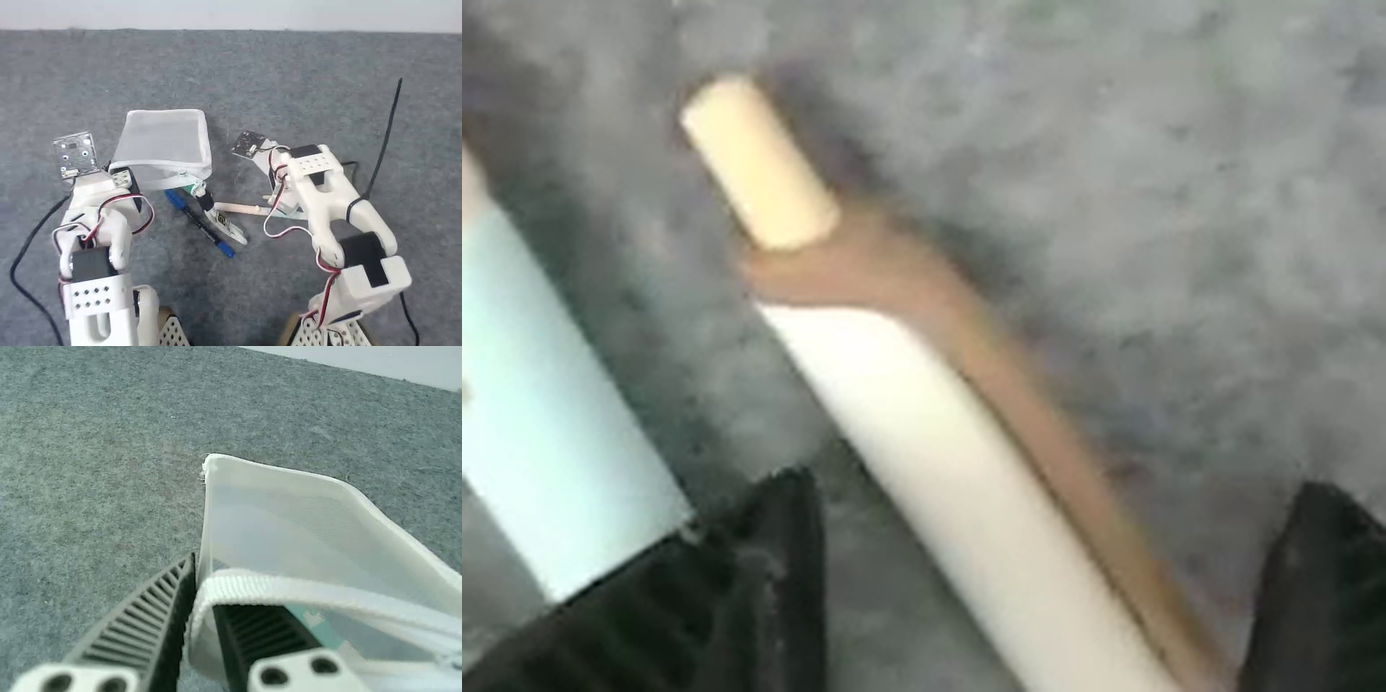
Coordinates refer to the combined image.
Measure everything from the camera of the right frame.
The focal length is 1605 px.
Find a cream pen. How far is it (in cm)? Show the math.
Location: (941, 429)
Edges: (943, 573), (1098, 465)
Apparent size = sqrt((1098 - 943)^2 + (573 - 465)^2) = 189 px
Physical size ≈ 1.4 cm
Depth = focal length * physical size / apparent size = 1605 * 1.4 / 189 = 11.9 cm
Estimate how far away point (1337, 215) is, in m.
0.114
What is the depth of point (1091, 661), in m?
0.125
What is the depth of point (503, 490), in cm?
11.8
